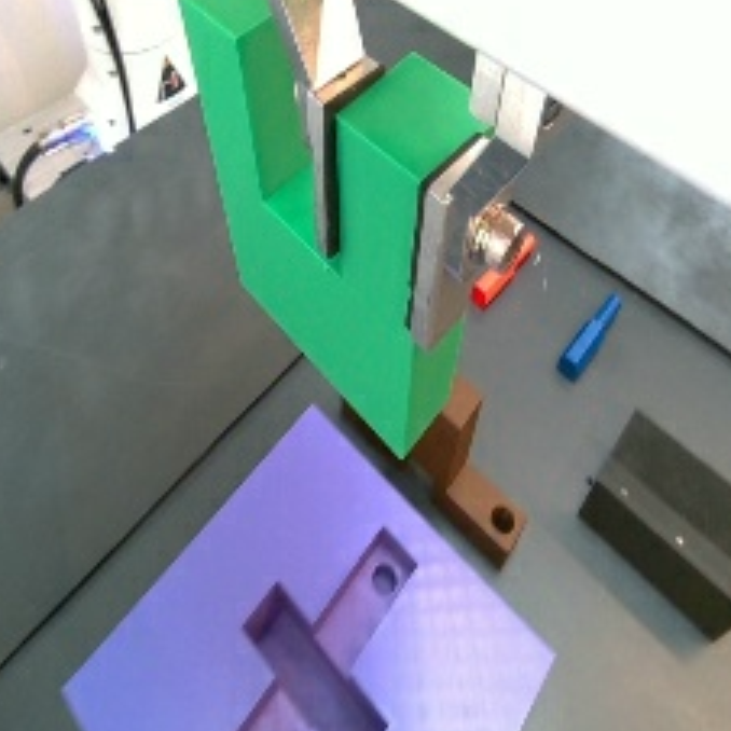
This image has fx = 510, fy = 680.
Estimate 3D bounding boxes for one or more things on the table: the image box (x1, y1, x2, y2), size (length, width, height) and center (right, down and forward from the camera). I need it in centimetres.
1. blue plastic peg: [556, 294, 621, 382], [10.1, 2.2, 2.0], [23.5, -2.0, 52.6] cm

